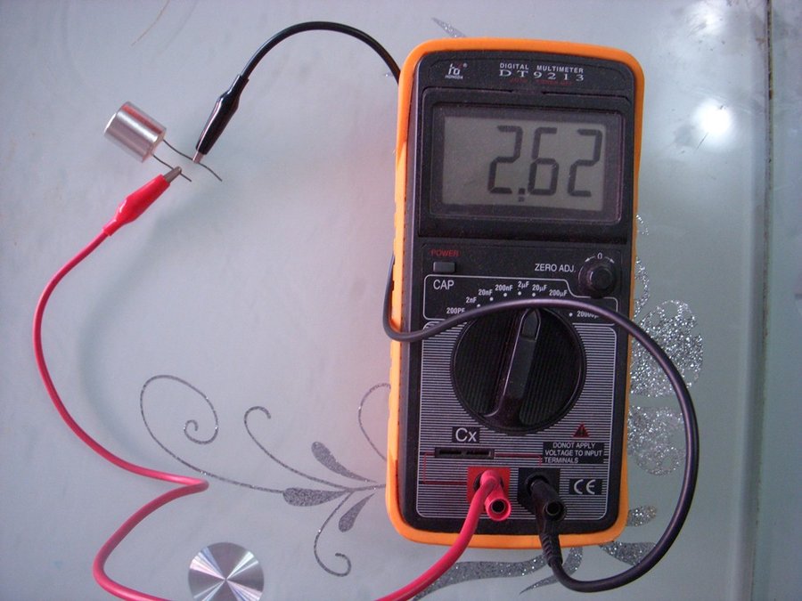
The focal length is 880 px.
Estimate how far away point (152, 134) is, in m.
0.34
